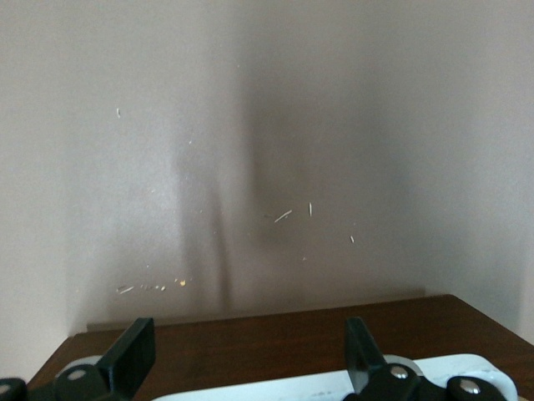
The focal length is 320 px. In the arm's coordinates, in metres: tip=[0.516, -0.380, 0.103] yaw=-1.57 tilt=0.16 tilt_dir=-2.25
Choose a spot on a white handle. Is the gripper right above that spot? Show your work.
White handle: at (276, 389)
Spot straight below the gripper: (241, 255)
Offset right in the image ≈ 0.012 m
Offset up in the image ≈ -0.029 m
Image right, in the arm's axes = (cos(yaw), sin(yaw)) = (cos(-1.57), sin(-1.57)) = (0.001, -1.000)
Image up, in the arm's axes = (-sin(yaw), cos(yaw)) = (1.000, 0.001)
Move = offset right * image right + offset up * image up = 0.012 * (0.001, -1.000) + (-0.029) * (1.000, 0.001) = (-0.029, -0.012) m
Goal = tip + move = (0.516, -0.380) + (-0.029, -0.012) = (0.487, -0.392) m
Length of the move = sqrt((-0.029)^2 + (-0.012)^2) = 0.031 m
Lined up (within 0.02 m)? 0.031 >= 0.02, so no
